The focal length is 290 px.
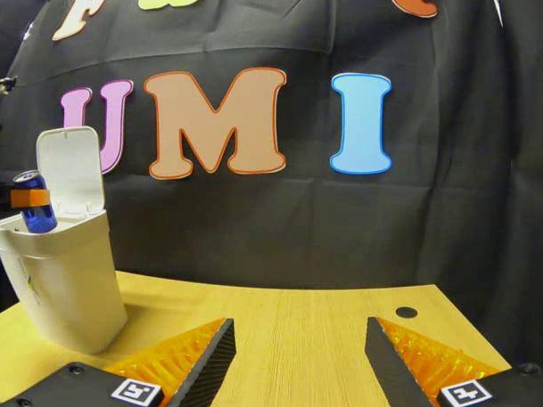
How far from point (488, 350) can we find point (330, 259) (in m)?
0.510

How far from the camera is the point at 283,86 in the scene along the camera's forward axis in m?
0.718

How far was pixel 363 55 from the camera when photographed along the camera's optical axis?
0.687m

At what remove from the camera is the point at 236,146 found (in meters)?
0.755

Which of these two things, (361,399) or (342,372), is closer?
(361,399)

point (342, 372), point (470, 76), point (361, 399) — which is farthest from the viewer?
point (470, 76)

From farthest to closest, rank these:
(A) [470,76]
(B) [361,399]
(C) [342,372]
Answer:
(A) [470,76]
(C) [342,372]
(B) [361,399]

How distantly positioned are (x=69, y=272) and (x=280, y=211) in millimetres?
543

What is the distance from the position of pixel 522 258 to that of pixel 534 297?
6.20 inches

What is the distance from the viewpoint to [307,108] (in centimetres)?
72.6

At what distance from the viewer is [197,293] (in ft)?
2.494

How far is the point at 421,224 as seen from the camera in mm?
756

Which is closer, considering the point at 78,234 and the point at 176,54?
the point at 78,234

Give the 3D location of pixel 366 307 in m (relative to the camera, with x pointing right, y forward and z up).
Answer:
(0.242, 0.689, -0.305)

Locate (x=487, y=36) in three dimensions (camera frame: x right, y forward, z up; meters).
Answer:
(0.687, 0.618, 0.650)

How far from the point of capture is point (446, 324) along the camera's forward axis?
568 mm

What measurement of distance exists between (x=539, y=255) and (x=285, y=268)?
0.798m

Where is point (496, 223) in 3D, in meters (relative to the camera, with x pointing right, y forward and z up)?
(0.708, 0.730, -0.063)

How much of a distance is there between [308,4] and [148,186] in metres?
0.763

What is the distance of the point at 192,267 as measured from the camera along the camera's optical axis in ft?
2.733

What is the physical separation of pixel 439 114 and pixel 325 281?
2.097 ft

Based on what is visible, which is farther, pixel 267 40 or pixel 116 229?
pixel 116 229

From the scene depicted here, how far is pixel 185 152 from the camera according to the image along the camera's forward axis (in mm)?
769
